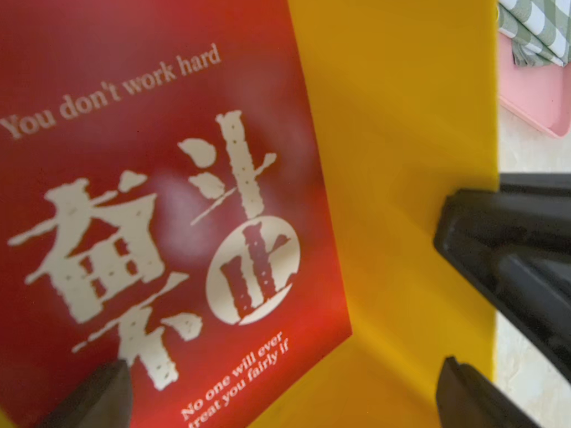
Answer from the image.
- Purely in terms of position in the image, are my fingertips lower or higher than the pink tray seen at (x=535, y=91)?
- lower
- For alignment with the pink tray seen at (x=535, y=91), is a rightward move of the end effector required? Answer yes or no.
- yes
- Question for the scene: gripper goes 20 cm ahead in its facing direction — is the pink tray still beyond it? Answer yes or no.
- yes
